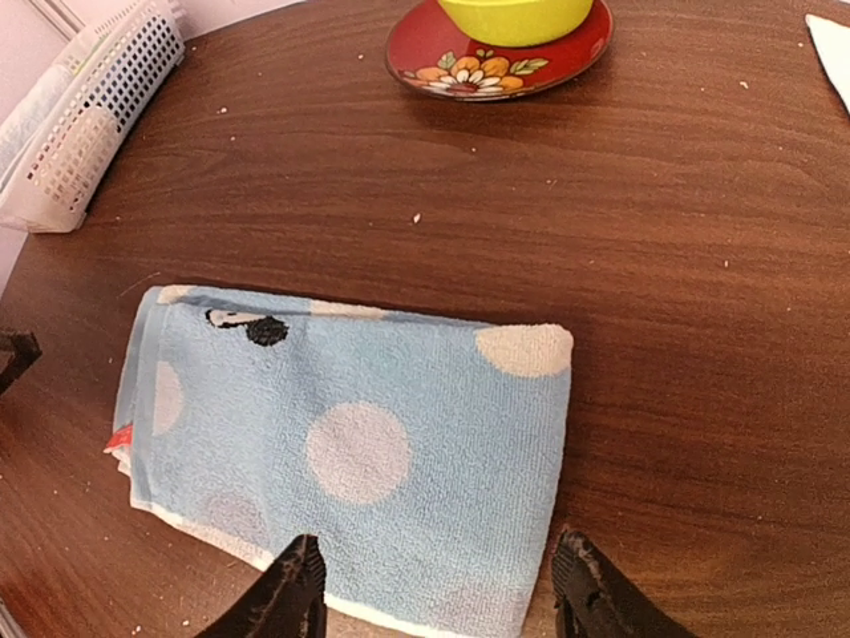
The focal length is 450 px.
[request] The red flowered plate at [432, 59] is where the towel at [396, 437] needs to go. Does it have to move closer to the camera or farther from the camera?
[reply] Farther.
[request] Going by the picture alone, is the towel at [396, 437] up or down from the red flowered plate at [432, 59]? One word.
[reply] Down.
[request] Which way do you shift the gripper sideways to widen the gap between it and the towel at [396, 437]?
[reply] Right.
[request] In a straight line, is the yellow bowl at [500, 23] within 64cm of where the gripper's fingertips are?
[reply] Yes.
